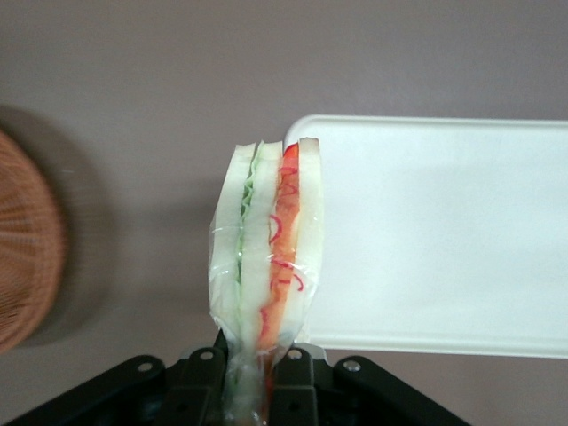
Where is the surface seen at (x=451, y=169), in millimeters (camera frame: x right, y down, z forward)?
(177, -52, 369)

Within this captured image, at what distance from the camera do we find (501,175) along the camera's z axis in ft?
1.207

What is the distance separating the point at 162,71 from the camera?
367 millimetres

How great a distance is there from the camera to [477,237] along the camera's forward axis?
38.1 cm

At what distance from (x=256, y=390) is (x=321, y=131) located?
0.982ft

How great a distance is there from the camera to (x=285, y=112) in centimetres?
36.9

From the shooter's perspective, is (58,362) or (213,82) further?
(58,362)

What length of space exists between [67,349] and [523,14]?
633 millimetres

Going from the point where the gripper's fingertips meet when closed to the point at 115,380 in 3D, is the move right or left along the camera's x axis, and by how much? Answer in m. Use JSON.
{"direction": "left", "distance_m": 0.039}

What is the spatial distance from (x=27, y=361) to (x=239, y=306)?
46.3cm

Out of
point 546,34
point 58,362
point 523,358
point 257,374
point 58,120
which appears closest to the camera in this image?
point 257,374

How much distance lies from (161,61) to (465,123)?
328 millimetres

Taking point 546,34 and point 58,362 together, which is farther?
point 58,362

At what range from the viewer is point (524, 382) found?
0.410m

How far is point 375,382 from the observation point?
10.0 centimetres

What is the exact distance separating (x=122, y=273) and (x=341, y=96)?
32.2 cm

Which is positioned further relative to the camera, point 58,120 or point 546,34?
point 58,120

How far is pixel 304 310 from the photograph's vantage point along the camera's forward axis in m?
0.128

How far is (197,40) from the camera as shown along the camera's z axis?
0.360 m

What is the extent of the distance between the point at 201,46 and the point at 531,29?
33.5 centimetres

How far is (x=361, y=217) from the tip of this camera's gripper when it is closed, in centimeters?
24.4

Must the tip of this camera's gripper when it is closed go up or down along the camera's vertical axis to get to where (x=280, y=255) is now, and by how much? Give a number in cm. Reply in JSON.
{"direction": "up", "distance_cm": 3.8}

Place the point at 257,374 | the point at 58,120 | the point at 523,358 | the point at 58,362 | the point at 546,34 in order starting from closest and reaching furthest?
the point at 257,374, the point at 546,34, the point at 58,120, the point at 523,358, the point at 58,362

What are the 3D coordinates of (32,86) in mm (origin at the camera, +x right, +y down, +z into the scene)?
(-278, -143, 375)

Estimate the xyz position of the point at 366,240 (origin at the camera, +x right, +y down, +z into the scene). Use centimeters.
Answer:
(9.0, 2.6, 38.6)

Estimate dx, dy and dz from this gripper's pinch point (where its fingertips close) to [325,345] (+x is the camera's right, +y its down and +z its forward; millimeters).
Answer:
(58, 100, 246)

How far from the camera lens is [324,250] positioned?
15.36 inches
